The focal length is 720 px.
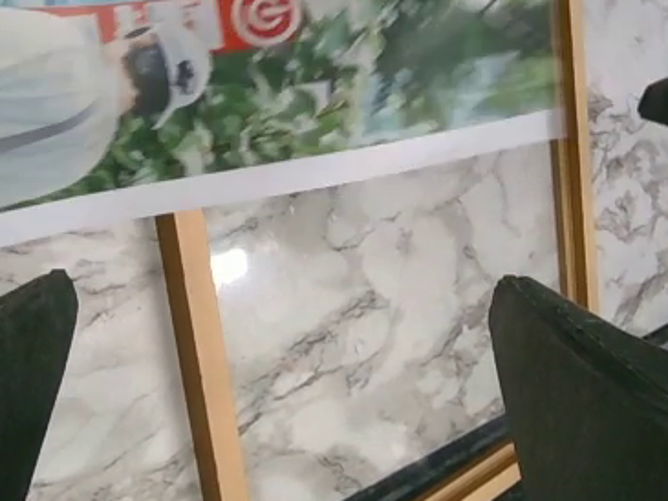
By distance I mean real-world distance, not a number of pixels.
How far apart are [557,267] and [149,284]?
1.086 ft

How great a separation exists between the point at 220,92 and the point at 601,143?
351mm

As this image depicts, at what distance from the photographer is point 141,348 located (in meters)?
0.332

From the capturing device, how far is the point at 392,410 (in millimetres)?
444

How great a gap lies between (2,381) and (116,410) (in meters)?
0.225

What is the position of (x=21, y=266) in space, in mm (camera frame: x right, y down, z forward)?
(-129, 6, 292)

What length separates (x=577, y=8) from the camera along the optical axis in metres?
0.496

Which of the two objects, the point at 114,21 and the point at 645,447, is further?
the point at 114,21

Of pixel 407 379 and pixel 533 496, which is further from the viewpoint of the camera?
pixel 407 379

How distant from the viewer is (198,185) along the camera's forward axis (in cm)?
33.9

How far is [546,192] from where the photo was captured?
0.526 metres

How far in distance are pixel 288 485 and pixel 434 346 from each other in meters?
0.129

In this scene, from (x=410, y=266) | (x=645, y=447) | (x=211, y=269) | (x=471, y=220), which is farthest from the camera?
(x=471, y=220)

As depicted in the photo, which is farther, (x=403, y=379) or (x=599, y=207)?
(x=599, y=207)

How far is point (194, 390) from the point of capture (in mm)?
339

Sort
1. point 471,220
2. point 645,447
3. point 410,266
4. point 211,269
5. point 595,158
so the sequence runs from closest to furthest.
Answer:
point 645,447, point 211,269, point 410,266, point 471,220, point 595,158

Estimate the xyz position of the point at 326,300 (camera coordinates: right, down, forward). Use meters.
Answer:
(-0.004, 0.027, 0.400)

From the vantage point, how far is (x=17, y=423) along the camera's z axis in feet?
0.389

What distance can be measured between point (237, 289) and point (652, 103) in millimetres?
209

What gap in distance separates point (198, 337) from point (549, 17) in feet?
1.110

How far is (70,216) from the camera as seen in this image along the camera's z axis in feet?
0.993

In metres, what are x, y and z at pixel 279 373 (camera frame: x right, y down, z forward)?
(-0.029, 0.065, 0.385)

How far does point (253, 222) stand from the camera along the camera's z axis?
0.363 metres
